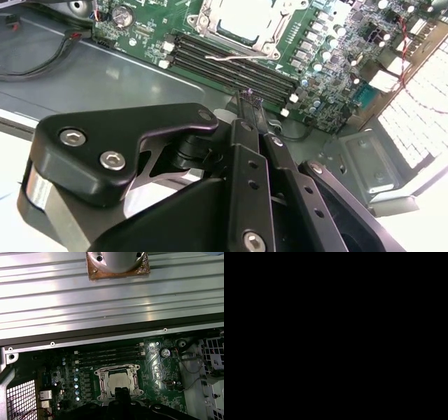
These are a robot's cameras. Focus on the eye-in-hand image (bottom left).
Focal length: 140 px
From the camera's viewpoint, is point (180, 273) closer in than the small square silvery-rimmed socket at pixel (102, 392)? Answer: no
How far back from the lens is point (74, 388), in cm? Digits only. Answer: 30
Tell me the distance from the camera to point (194, 405). (Unit: cm) Digits only. Answer: 32
What is the distance between the small square silvery-rimmed socket at pixel (102, 392) and point (194, 405), measured point to point, in cm? Digits only. Answer: 21
